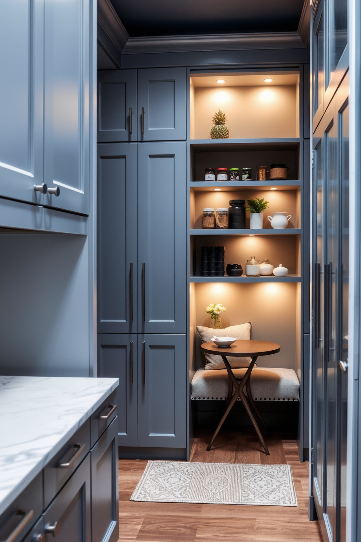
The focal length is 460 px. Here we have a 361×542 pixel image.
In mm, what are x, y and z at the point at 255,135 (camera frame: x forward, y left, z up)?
(3676, -600, 1079)

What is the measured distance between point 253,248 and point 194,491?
72.2 inches

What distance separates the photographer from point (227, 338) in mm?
3330

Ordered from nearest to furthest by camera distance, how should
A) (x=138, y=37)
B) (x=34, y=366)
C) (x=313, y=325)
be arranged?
1. (x=34, y=366)
2. (x=313, y=325)
3. (x=138, y=37)

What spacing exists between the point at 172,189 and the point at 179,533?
2.12 metres

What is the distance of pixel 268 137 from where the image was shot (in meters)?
3.67

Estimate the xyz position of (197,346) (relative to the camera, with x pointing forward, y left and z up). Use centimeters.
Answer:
(375, -14, -61)

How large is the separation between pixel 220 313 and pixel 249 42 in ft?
6.55

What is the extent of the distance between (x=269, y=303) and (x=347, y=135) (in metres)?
2.34

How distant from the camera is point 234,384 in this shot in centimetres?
329

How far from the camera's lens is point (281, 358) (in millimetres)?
3711

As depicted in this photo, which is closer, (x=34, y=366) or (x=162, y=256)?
(x=34, y=366)

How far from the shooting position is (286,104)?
364 cm

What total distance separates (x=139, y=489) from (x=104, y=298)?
129 cm

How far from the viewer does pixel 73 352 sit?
1.90 metres

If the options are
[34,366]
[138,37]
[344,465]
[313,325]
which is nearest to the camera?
[344,465]

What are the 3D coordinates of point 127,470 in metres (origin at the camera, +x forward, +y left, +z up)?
(3.10, 0.35, -1.34)

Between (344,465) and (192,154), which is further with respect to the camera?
(192,154)

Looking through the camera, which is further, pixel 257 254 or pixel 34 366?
pixel 257 254

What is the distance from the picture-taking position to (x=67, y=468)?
4.14ft

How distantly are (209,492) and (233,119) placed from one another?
2724 mm

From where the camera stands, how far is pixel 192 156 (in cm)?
350

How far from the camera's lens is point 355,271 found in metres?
1.37
